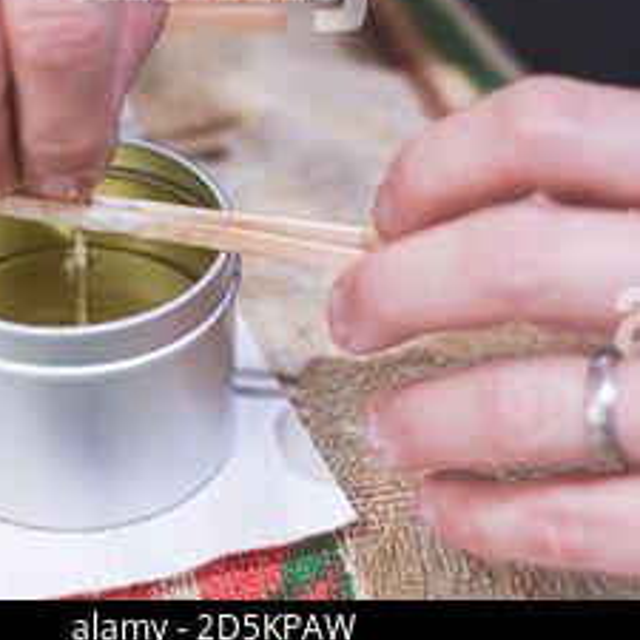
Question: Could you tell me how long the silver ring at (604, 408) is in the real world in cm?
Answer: ~2.3 cm

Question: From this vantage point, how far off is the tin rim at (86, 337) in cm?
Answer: ~55.6 cm

